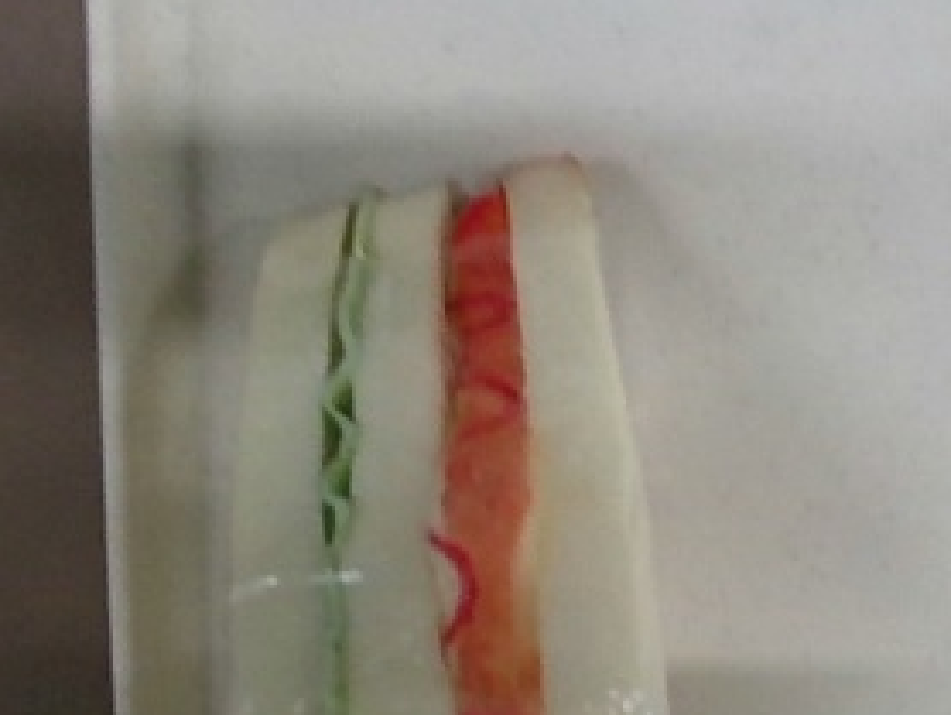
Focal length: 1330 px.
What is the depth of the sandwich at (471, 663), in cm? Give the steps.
True size ≈ 5.1 cm
Edge pixels: (217, 663), (661, 663)
Size in pixels = 661 − 217 = 444 px
Distance from the camera = focal length × true size ÷ size in pixels = 1330 × 5.1 ÷ 444 = 15.3 cm
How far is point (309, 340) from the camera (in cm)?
16.4
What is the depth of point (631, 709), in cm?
14.7
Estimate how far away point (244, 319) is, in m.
0.20
